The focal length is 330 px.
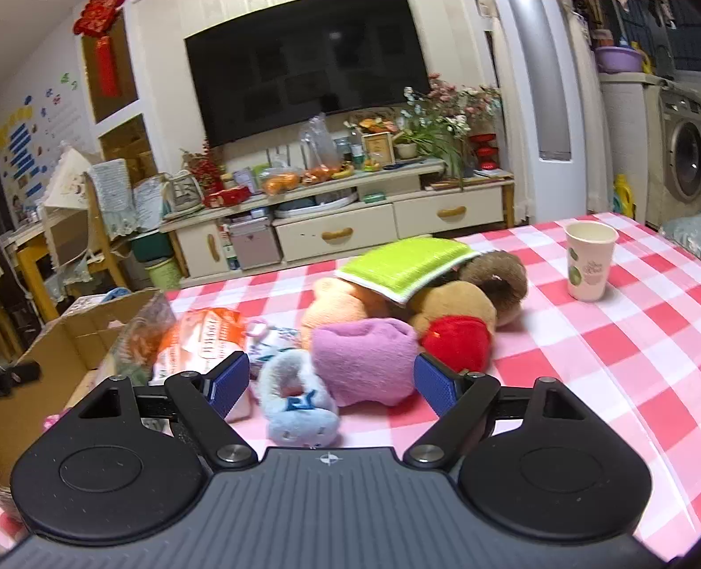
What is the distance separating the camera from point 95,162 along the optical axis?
4.382 ft

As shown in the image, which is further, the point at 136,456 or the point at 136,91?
the point at 136,91

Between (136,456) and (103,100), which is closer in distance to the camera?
(136,456)

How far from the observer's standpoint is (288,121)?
1496mm

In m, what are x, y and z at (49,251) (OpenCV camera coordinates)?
(-1.532, -0.170, 1.195)

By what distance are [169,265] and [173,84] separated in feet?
3.421

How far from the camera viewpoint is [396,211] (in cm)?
142.7

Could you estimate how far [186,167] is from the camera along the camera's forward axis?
1.610 meters

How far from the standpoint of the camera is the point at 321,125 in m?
1.351

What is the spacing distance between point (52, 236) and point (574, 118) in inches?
98.38

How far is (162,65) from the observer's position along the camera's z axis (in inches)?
54.70

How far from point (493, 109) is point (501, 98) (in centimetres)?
7.1

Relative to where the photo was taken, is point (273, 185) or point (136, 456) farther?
point (273, 185)

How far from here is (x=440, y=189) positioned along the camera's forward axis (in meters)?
1.402

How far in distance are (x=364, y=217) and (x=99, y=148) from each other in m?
1.807

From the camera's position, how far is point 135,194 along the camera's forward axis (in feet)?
5.252

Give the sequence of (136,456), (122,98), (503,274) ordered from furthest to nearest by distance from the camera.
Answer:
(122,98) → (503,274) → (136,456)

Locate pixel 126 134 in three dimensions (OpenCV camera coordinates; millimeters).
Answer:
(-1367, -933, 1584)

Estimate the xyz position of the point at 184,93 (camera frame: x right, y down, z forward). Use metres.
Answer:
(-0.897, -1.059, 1.469)

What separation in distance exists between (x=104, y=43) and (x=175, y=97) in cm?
77.7

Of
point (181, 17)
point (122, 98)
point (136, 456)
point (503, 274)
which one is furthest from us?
point (122, 98)

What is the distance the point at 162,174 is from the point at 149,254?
0.463 metres

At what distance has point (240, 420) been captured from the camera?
0.286m
